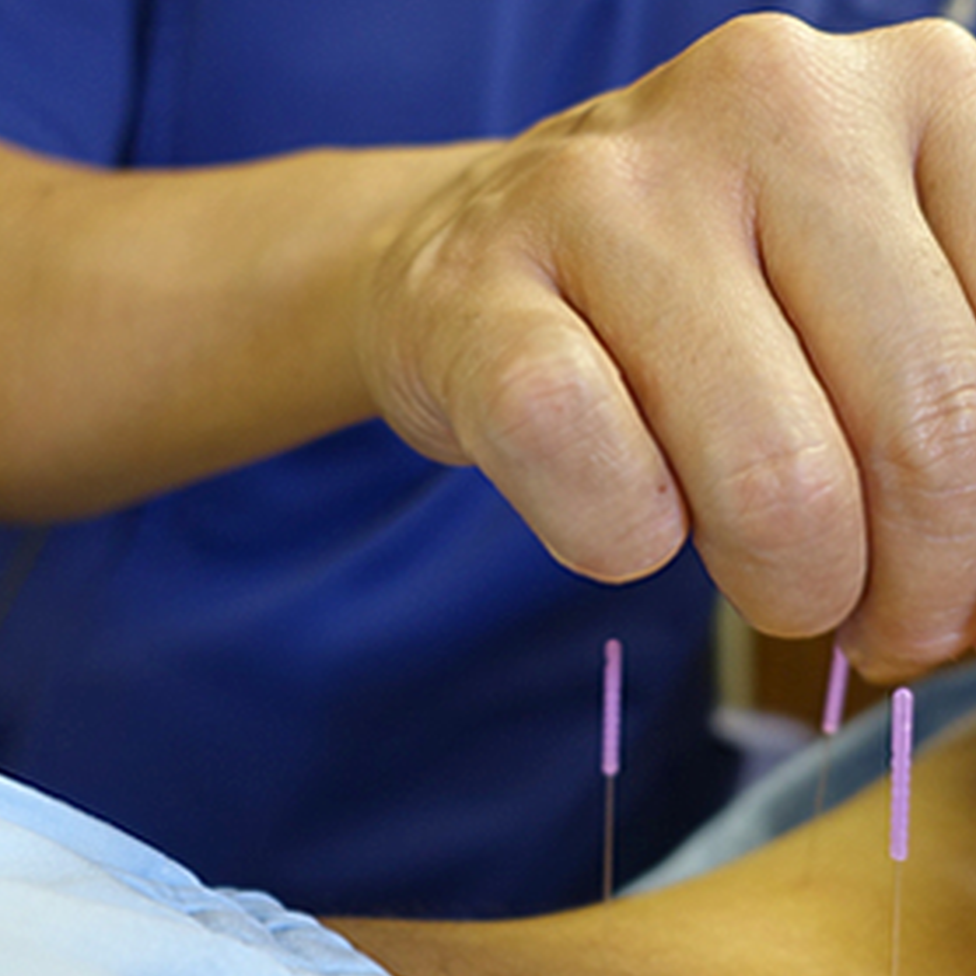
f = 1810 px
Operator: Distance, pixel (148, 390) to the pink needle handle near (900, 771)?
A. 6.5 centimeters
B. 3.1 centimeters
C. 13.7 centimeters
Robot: C
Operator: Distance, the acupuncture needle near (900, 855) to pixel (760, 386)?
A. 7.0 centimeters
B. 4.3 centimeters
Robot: A
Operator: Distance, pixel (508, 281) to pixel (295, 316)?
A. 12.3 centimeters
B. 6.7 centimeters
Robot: B
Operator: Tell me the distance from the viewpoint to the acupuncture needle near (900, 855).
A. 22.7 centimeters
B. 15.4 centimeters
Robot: A
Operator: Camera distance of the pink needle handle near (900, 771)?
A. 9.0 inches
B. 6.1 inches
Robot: A
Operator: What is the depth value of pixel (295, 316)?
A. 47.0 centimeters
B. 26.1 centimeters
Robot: B
